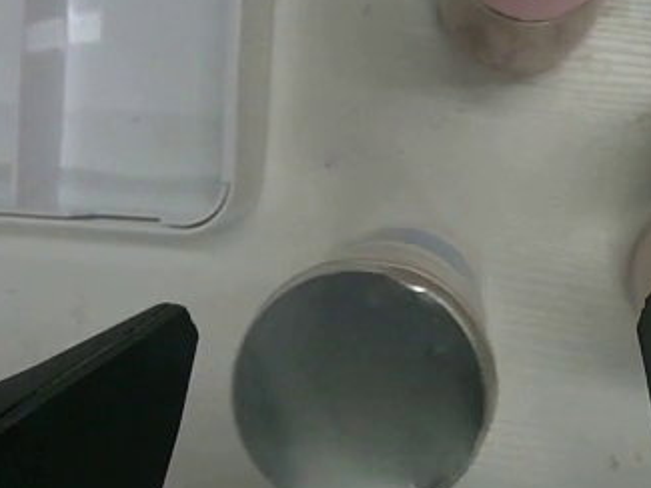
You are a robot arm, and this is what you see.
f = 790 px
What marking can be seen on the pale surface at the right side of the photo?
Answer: Faint thin lines
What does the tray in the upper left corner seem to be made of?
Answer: Plastic
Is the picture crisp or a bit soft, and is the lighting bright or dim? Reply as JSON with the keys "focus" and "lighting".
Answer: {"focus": "a bit soft", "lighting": "dim"}
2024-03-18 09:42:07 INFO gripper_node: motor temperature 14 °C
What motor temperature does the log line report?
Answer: 14 °C
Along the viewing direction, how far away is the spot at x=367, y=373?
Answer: 17 cm
